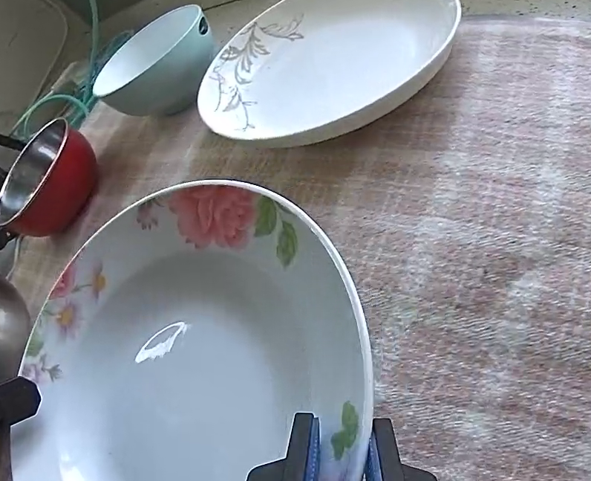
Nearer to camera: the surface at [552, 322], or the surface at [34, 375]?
Should be the surface at [552, 322].
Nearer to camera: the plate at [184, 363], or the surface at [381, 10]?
Should be the plate at [184, 363].
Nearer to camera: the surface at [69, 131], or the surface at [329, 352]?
Should be the surface at [329, 352].
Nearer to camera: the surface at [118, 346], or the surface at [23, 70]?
Should be the surface at [118, 346].
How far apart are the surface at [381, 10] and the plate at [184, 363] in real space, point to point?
About 27.4 cm, straight-line.
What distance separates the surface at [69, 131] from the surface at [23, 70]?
My estimate is 38.1 cm.
